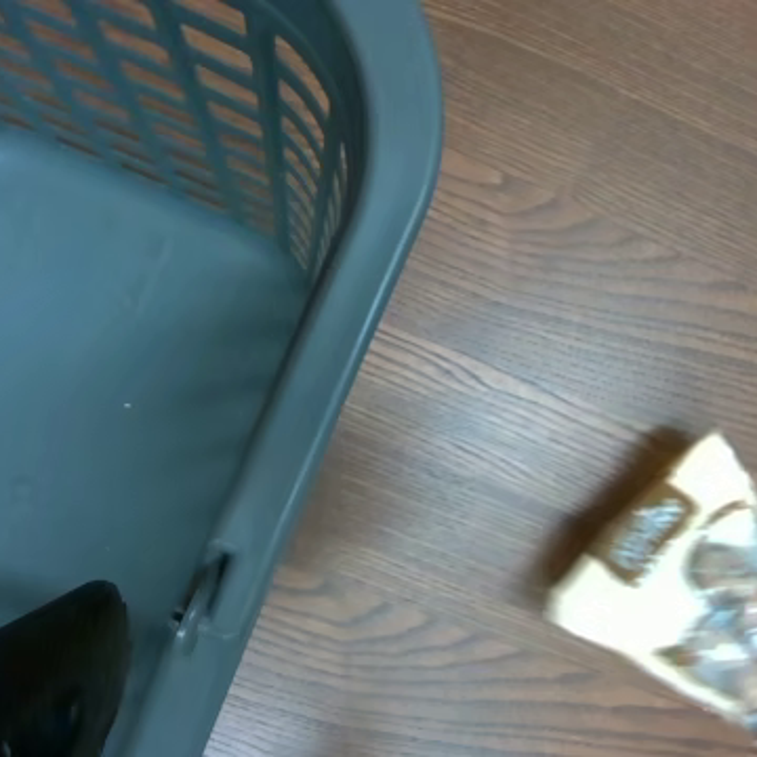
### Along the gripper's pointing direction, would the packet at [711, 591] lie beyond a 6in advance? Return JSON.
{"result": true}

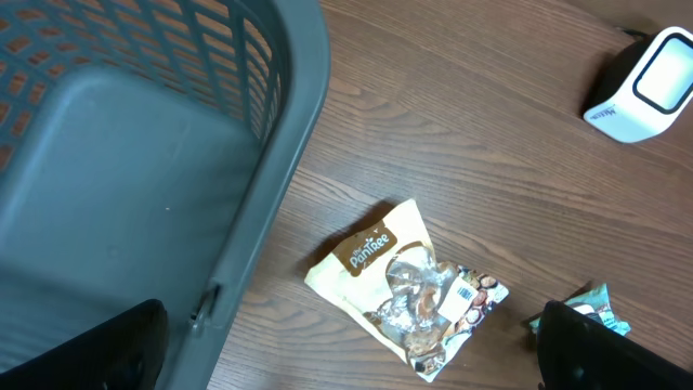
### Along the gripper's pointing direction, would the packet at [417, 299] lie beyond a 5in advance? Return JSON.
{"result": true}

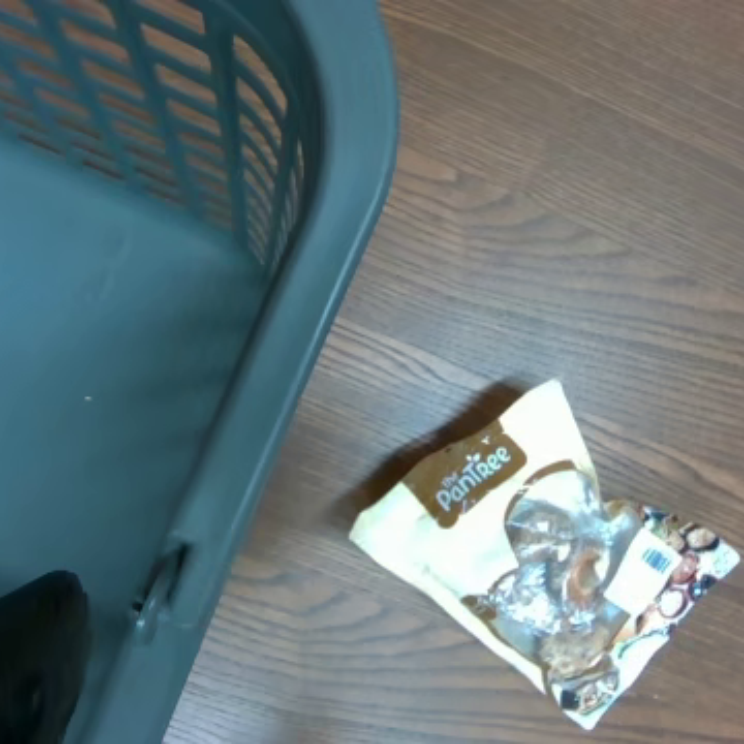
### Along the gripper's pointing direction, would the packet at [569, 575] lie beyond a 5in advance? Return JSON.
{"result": true}

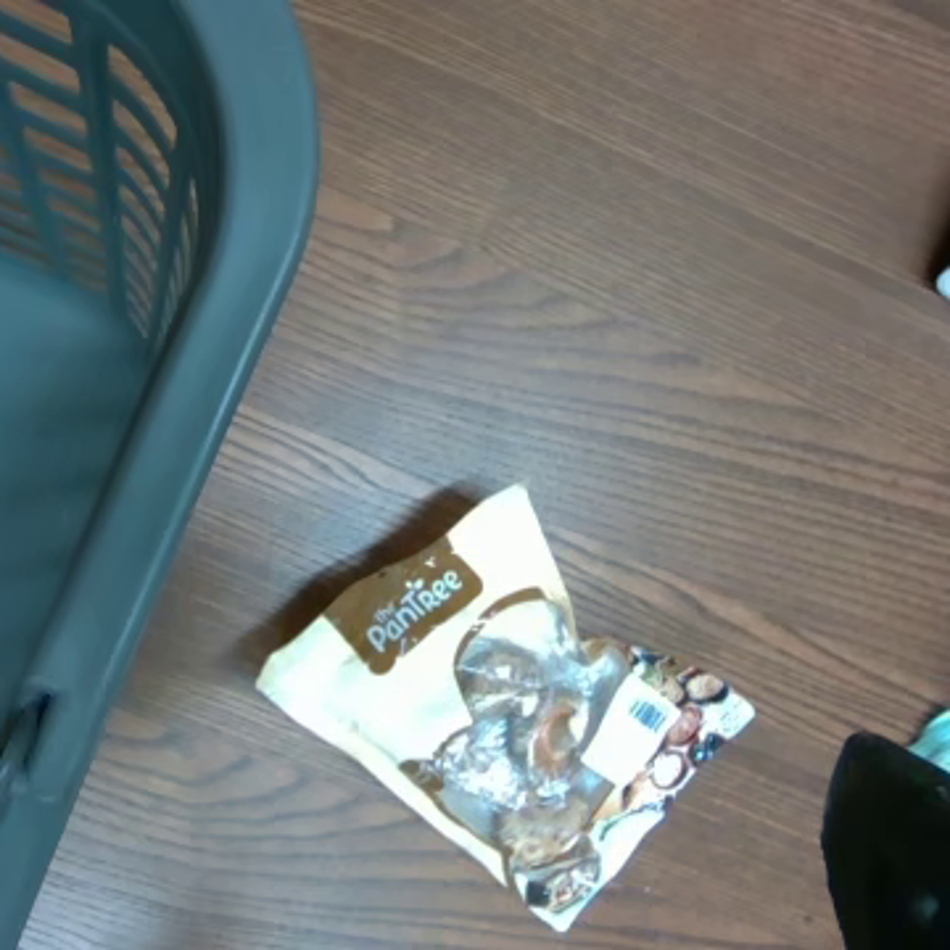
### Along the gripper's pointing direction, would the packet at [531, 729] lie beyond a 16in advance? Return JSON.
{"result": false}

